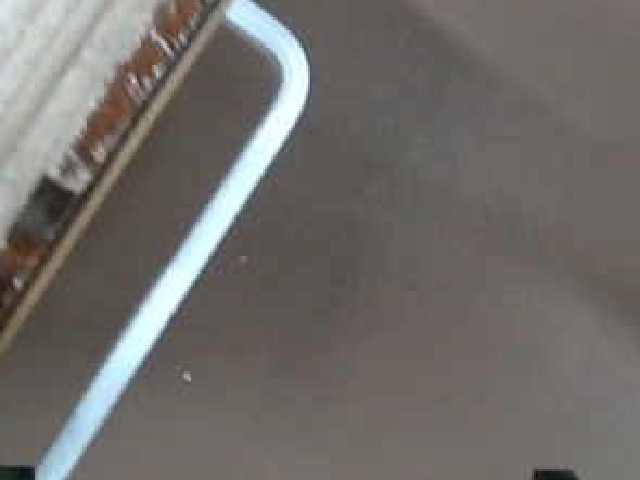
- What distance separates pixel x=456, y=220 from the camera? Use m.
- Around 0.375 m.
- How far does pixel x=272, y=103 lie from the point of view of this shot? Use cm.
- 35.9 cm, roughly.
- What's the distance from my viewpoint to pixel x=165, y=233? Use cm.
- Looks like 35.8 cm.
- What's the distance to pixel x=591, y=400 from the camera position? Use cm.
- Roughly 39.1 cm.
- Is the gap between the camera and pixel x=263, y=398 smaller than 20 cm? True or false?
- false
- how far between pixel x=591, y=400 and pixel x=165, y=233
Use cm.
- About 20.8 cm apart.
